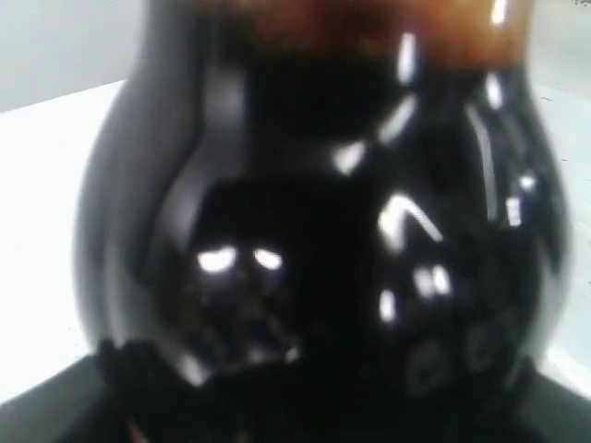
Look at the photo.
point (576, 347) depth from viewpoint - 26.7 centimeters
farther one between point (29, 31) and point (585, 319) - Point (29, 31)
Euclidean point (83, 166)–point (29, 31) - 15.2 centimeters
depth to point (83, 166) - 36.7 centimeters
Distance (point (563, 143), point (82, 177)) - 46.6 centimeters
